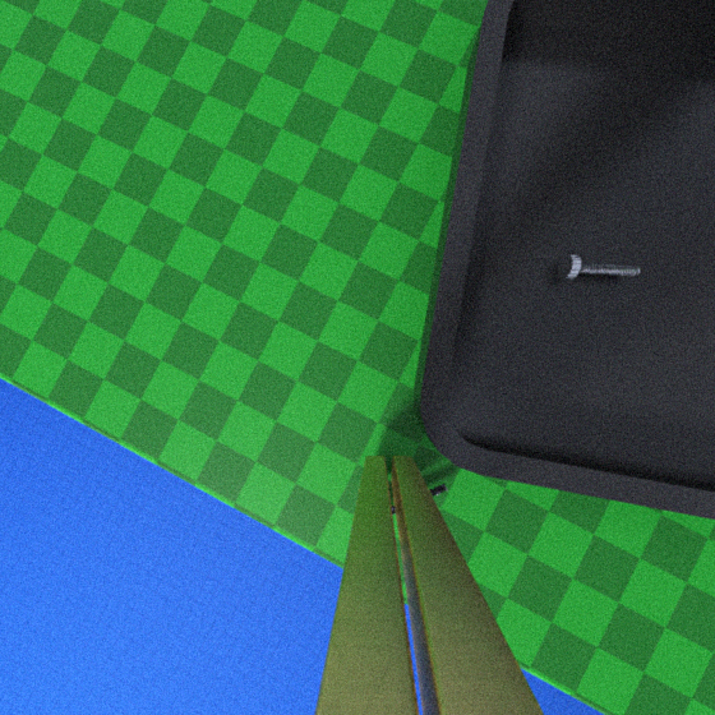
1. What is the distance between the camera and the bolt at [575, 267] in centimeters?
8.9 cm.
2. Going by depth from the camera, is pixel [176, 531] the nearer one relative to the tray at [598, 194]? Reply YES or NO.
NO.
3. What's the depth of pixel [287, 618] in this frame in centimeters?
98.6 cm.
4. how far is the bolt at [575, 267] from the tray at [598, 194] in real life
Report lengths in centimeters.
2.9 cm.
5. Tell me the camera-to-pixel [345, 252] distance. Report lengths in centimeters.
10.3 cm.
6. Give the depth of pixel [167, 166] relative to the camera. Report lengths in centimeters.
10.8 cm.
